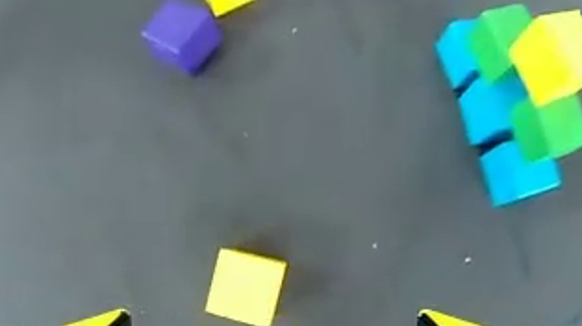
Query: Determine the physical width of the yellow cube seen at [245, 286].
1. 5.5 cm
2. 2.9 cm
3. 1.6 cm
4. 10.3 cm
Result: 2. 2.9 cm
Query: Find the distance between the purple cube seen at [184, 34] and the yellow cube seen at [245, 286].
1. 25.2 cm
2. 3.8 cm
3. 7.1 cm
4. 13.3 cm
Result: 4. 13.3 cm
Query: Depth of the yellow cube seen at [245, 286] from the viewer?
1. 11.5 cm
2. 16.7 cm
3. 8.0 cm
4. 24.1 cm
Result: 2. 16.7 cm
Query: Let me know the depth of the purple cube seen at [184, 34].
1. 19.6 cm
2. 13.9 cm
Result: 1. 19.6 cm
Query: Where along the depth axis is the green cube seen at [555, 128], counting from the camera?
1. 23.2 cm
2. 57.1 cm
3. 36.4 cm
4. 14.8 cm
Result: 4. 14.8 cm
